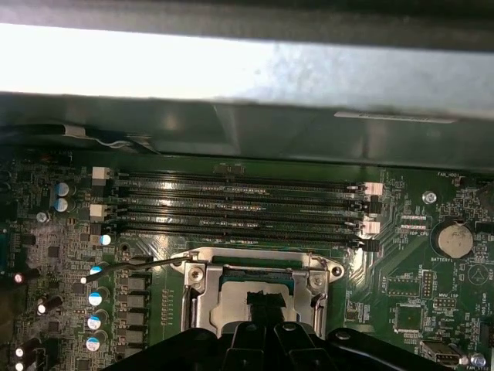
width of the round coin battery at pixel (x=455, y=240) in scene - 0.9 inches
